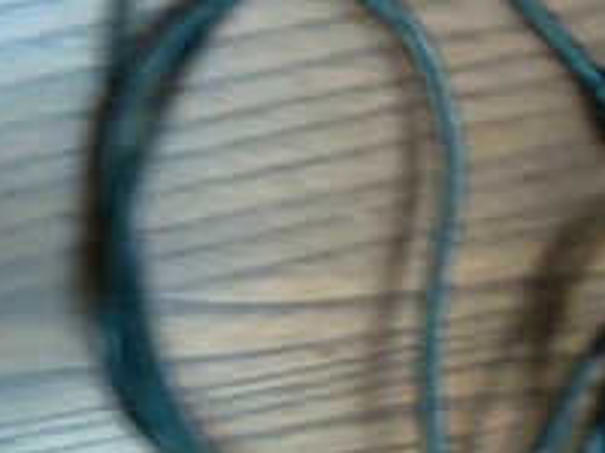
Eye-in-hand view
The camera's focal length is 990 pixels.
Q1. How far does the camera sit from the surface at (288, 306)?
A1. 22.8 cm

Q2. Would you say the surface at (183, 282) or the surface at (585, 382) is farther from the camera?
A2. The surface at (585, 382)

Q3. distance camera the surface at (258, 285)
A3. 22.3 cm

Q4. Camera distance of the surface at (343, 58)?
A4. 21.9 cm

